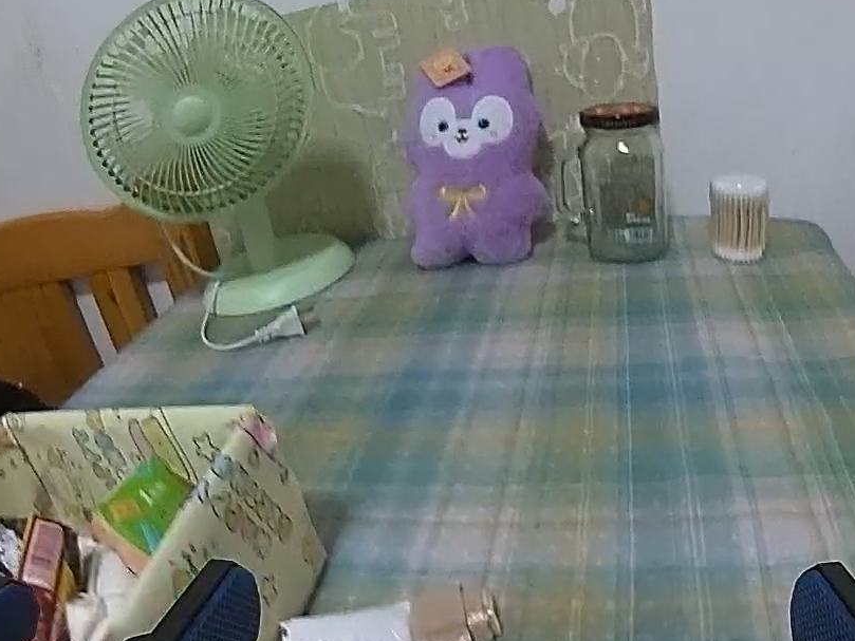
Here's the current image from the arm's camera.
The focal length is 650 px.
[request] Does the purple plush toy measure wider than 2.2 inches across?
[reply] Yes.
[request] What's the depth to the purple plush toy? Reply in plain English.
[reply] About 23.2 inches from the camera.
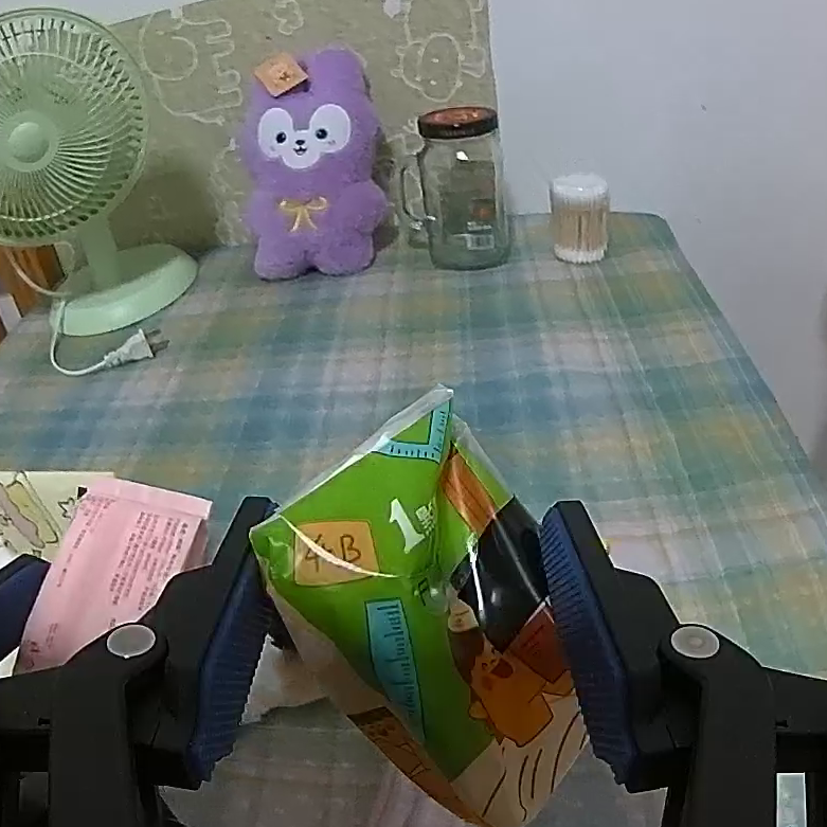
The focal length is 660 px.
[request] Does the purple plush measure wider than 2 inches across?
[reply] Yes.
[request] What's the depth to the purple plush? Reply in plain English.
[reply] About 22.9 inches from the camera.
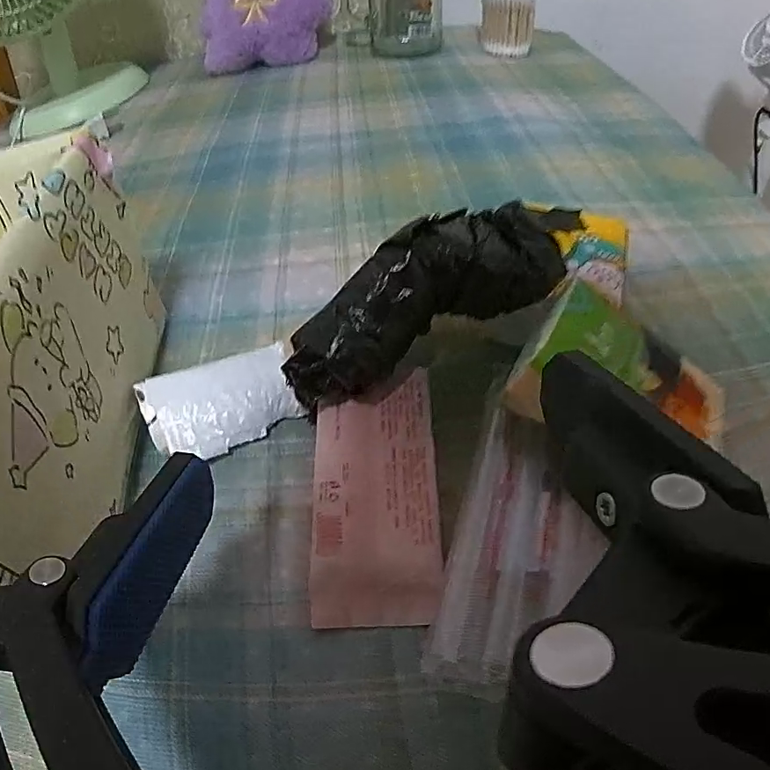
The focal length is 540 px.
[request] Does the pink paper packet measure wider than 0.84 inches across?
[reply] Yes.
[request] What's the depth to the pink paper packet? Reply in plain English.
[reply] About 5.9 inches from the camera.
